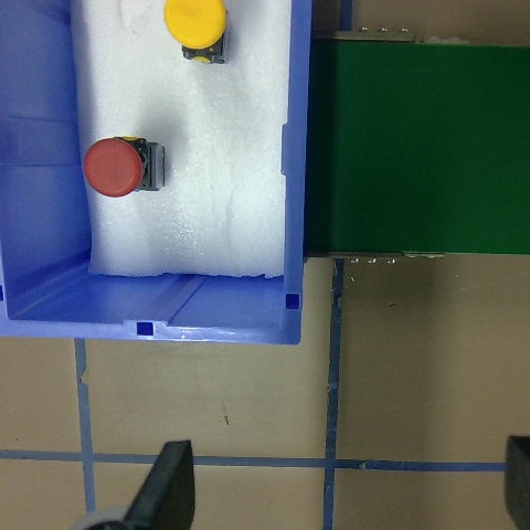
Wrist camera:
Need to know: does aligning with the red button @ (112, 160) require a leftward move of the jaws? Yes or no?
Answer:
yes
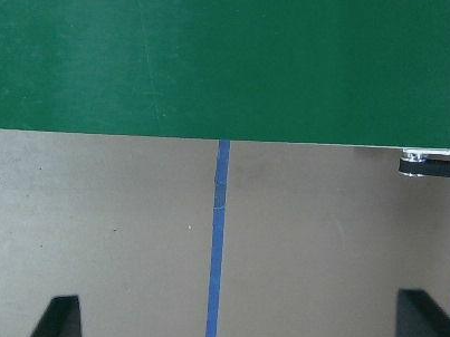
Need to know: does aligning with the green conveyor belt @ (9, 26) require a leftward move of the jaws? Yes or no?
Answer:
yes
